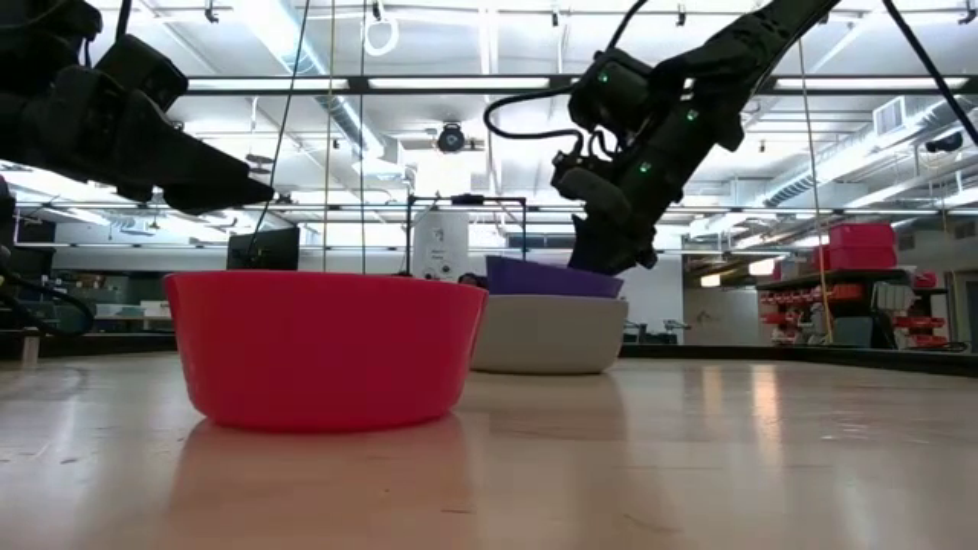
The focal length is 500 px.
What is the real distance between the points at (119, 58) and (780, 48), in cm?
51.7
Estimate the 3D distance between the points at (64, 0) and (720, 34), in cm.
51.6
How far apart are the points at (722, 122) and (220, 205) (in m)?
0.437
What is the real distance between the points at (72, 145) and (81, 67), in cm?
4.9
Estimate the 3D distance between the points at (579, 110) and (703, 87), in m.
0.109
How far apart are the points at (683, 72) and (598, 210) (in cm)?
15.6
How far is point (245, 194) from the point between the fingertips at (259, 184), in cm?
4.0
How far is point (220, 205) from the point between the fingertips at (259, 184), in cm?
5.6
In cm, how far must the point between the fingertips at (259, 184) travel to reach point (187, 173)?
5.8
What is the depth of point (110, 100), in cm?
32.3
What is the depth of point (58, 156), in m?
0.296
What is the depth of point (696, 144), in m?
0.432
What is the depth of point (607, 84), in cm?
45.0
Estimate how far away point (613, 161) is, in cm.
45.3
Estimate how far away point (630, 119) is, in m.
0.448
